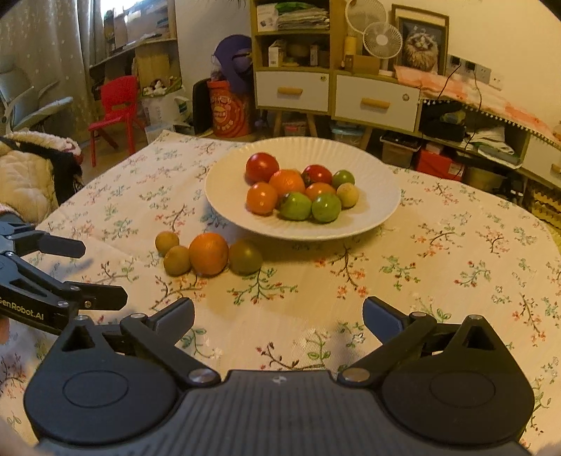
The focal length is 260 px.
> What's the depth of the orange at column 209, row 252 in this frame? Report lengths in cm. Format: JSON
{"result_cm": 20.9}
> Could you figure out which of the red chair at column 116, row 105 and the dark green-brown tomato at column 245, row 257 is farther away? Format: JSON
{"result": "red chair"}
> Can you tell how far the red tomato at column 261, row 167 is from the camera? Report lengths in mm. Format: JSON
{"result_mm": 278}
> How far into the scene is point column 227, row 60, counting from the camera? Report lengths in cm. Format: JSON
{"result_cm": 109.1}
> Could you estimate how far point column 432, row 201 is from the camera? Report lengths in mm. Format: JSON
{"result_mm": 294}
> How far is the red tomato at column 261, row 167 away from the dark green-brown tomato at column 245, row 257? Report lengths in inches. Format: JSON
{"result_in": 4.5}
